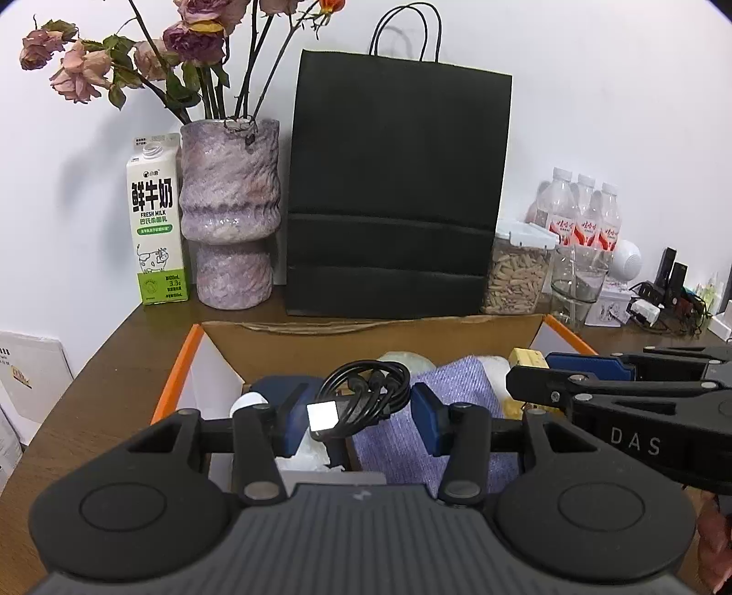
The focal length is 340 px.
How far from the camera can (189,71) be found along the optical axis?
291 millimetres

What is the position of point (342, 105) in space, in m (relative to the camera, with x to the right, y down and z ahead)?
(-0.023, -0.225, 0.335)

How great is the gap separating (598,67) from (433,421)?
2.210ft

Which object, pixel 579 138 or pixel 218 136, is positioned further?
pixel 579 138

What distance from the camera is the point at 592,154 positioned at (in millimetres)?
465

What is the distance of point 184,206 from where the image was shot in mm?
364

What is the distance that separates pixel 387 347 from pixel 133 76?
15.85 inches

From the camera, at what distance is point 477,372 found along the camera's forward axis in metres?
0.219

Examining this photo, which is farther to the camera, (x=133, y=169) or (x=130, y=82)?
(x=133, y=169)

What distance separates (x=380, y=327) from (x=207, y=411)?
15.3 centimetres

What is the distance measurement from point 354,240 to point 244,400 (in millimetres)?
237

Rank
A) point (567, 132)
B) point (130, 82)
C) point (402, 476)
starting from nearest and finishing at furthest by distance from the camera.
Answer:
1. point (402, 476)
2. point (130, 82)
3. point (567, 132)

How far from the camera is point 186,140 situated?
0.328m

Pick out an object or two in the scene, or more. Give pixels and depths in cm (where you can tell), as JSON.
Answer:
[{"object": "white-labelled coiled black cable", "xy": [366, 394]}, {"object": "purple cloth", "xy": [458, 385], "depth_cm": 21.4}]

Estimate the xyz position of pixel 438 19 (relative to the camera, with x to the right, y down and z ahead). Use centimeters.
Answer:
(10.2, -38.6, 33.0)

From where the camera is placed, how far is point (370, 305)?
43.4 cm

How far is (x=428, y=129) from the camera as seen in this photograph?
349 millimetres

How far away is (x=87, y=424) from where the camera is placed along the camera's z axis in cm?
21.8
